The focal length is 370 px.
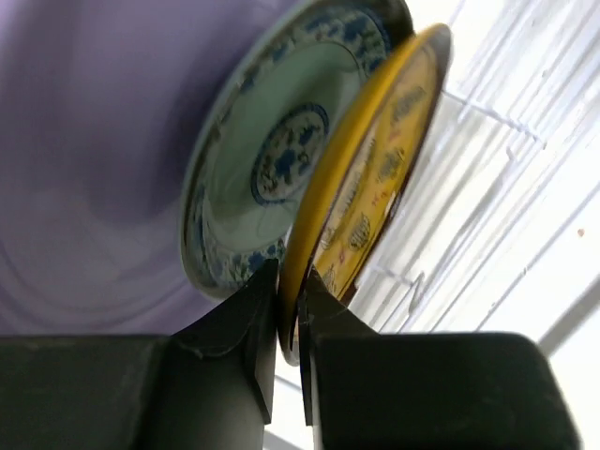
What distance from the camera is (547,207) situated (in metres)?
0.223

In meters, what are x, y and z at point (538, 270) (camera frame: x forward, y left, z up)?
(0.238, -0.155, -0.026)

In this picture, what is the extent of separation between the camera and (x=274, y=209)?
17.5cm

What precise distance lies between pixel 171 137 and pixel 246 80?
0.127 ft

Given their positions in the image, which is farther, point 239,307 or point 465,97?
point 465,97

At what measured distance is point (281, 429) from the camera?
342mm

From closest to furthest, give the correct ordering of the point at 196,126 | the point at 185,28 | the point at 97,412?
the point at 97,412, the point at 185,28, the point at 196,126

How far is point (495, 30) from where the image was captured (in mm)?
197

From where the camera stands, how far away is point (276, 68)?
130 millimetres

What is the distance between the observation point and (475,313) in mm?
259

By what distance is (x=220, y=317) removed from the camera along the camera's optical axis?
3.50 inches

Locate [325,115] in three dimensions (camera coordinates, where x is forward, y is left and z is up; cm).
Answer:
(16.7, -1.1, 5.2)

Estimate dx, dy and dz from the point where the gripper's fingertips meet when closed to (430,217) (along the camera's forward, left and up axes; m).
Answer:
(0.091, -0.090, 0.025)

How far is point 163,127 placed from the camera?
0.134m

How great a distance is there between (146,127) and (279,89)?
5.1 cm

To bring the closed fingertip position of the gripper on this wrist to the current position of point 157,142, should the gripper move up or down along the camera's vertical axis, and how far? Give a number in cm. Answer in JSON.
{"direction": "up", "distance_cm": 4.9}

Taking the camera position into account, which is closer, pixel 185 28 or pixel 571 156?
pixel 185 28

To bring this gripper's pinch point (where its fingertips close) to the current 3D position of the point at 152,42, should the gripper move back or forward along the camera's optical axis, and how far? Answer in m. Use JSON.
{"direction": "back", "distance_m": 0.033}

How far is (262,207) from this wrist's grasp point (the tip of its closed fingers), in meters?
0.036

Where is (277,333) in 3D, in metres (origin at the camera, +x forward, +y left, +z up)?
(0.118, 0.008, -0.033)

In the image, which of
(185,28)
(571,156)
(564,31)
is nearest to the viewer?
(185,28)

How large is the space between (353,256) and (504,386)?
173mm

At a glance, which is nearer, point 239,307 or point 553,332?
point 239,307

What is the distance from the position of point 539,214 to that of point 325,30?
0.179 metres

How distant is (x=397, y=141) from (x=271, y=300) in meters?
0.117

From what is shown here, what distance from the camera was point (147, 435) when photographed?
3.2 centimetres

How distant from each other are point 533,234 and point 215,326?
22.4 cm
